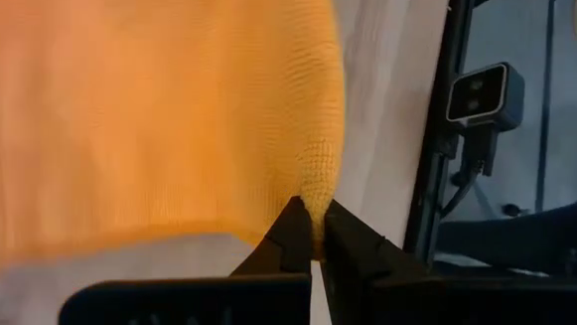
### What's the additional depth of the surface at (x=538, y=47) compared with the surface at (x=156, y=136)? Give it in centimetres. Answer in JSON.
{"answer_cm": 189.5}

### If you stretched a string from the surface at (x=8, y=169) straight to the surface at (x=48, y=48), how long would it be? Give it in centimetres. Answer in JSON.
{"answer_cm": 6.3}

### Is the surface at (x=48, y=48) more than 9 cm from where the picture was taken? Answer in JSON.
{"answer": true}

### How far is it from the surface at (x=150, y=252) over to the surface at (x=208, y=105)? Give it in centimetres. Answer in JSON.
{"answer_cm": 8.4}

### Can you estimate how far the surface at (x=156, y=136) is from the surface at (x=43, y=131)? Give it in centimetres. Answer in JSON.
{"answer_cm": 5.2}

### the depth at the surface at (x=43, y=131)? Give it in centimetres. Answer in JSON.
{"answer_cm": 15.3}

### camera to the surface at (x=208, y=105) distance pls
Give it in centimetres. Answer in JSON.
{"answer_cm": 17.5}

